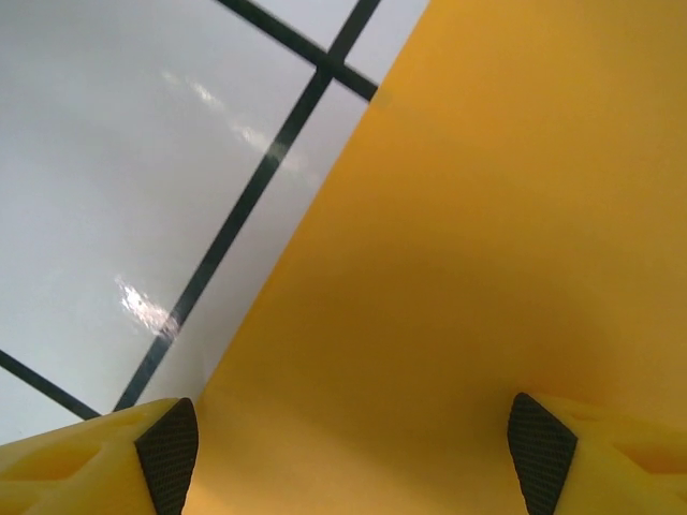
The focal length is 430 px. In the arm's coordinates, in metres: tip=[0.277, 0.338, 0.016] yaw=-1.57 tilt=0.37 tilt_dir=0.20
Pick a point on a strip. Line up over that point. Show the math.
Strip: at (34, 380)
Where the gripper would land: (353, 408)
Error right in the picture ≈ -0.078 m
Error up in the picture ≈ 0.005 m
Picture right, in the arm's axes = (cos(yaw), sin(yaw)) = (cos(-1.57), sin(-1.57)) = (0.001, -1.000)
Picture up, in the arm's axes = (-sin(yaw), cos(yaw)) = (1.000, 0.001)
Move = error right × picture right + error up × picture up = -0.078 × (0.001, -1.000) + 0.005 × (1.000, 0.001) = (0.005, 0.078) m
Target = tip + move = (0.277, 0.338) + (0.005, 0.078) = (0.282, 0.416) m
Length of the move = √(0.005² + 0.078²) = 0.078 m
Lined up already (within 0.02 m)? 0.078 ≥ 0.02, so no
